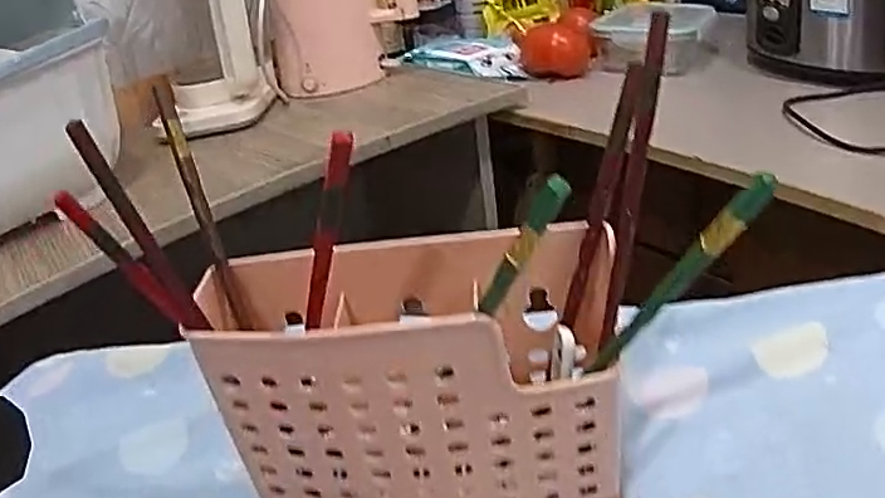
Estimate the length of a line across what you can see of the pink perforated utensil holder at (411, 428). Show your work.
True size ≈ 18.0 cm
Edge pixels: (223, 419), (619, 381)
Apparent size = √((619 - 223)² + (419 - 381)²) = 398 px
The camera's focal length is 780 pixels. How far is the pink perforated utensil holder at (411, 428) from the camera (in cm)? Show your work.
Distance = focal length × true size / apparent size = 780 × 18.0 / 398 = 35.3 cm
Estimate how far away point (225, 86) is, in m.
0.873
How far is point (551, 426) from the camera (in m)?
0.341
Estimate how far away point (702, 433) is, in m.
0.426
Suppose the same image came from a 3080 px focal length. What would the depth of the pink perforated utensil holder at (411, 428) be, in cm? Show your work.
Distance = focal length × true size / apparent size = 3080 × 18.0 / 398 = 139.3 cm
